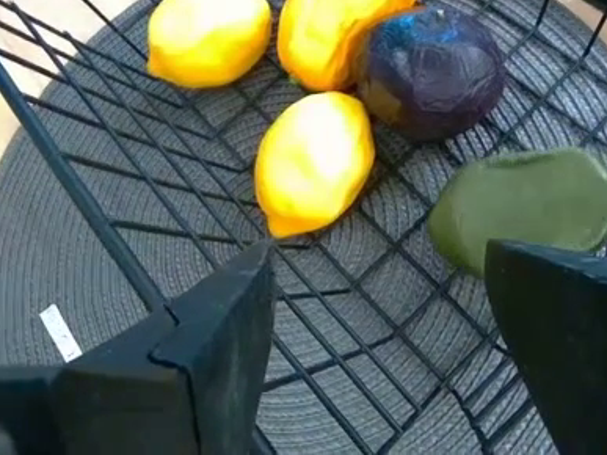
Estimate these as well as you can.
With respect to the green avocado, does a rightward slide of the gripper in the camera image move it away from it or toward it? toward it
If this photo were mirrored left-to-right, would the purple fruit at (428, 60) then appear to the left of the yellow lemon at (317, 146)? yes
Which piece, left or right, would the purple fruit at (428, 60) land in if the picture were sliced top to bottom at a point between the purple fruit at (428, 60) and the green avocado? left
